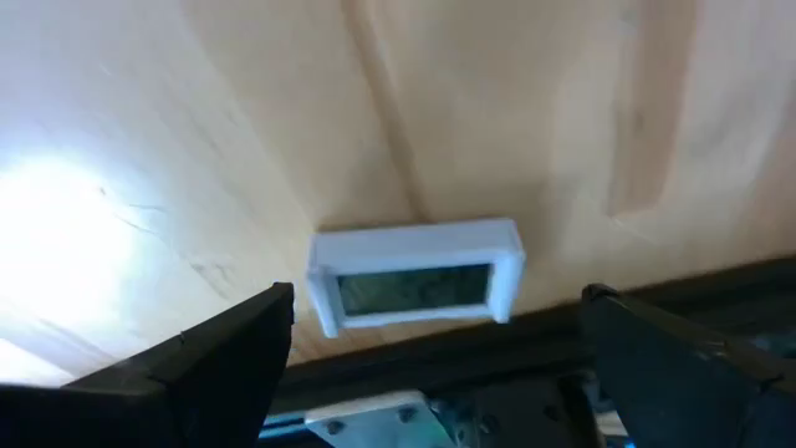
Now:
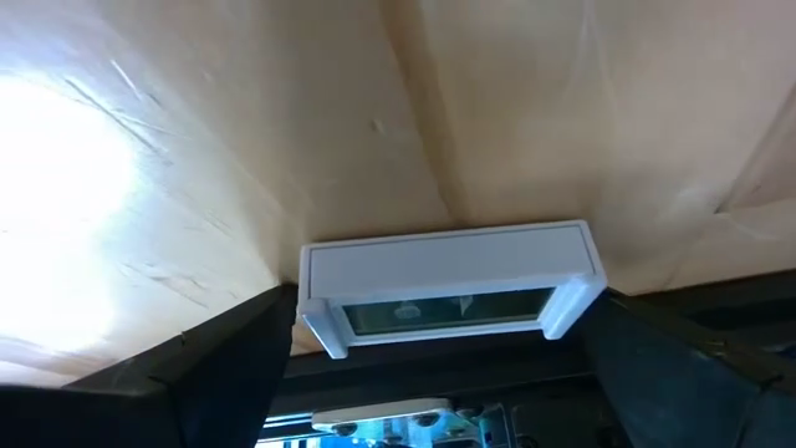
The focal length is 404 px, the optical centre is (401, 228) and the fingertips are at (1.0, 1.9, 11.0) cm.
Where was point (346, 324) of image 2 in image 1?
[338, 299]
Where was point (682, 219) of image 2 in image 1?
[586, 222]
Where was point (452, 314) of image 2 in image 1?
[420, 296]
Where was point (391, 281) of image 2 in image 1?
[373, 253]
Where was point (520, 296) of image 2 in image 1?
[471, 279]
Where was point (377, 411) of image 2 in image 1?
[362, 405]
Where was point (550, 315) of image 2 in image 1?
[493, 293]
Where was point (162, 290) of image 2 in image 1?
[196, 279]
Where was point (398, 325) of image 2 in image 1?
[380, 305]
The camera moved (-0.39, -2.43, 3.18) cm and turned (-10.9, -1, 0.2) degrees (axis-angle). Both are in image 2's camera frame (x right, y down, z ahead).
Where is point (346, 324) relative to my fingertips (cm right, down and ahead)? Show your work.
In image 1: (338, 299)
Lens distortion: small
Corrected for the turn = (338, 299) rotated by (10.9, 1, -0.2) degrees = (346, 222)
Disparity in y = 222 - 324 = -102 px
Pixels from centre = 222 - 228 = -6 px
Depth = (focal length · move down - pixels from centre · move ahead) / disparity = (404 · (-2.43) - (-6) · 3.18) / (-102) = (-981.72 - (-19.08)) / (-102) = -962.64 / (-102) = 9.4 cm
Right of the camera = (x - centre x) · depth / focal length = (346 - 401) · 9.4 / 404 = -1.3 cm
Down from the camera = (y - centre y) · depth / focal length = (324 - 228) · 9.4 / 404 = 2.2 cm
Offset = (right, down, depth) - fingertips = (-1.3, 2.2, 9.4) - (1.0, 1.9, 11.0) = (-2.3, 0.3, -1.6) cm
Would the fingertips close on that exact spot? maybe
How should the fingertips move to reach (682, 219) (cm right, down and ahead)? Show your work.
In image 1: (586, 222)
Lens distortion: small
Corrected for the turn = (586, 222) rotated by (10.9, 1, -0.2) degrees = (599, 143)
Disparity in x = 599 - 682 = -83 px
Pixels from centre = 599 - 401 = 198 px
Depth = (focal length · move right - pixels from centre · move ahead) / disparity = (404 · (-0.39) - 198 · 3.18) / (-83) = (-157.56 - 629.64) / (-83) = -787.2 / (-83) = 9.5 cm
Right of the camera = (x - centre x) · depth / focal length = (682 - 401) · 9.5 / 404 = 6.6 cm
Down from the camera = (y - centre y) · depth / focal length = (219 - 228) · 9.5 / 404 = -0.2 cm
Offset = (right, down, depth) - fingertips = (6.6, -0.2, 9.5) - (1.0, 1.9, 11.0) = (5.6, -2.1, -1.5) cm
Would the fingertips close on that exact spot? no
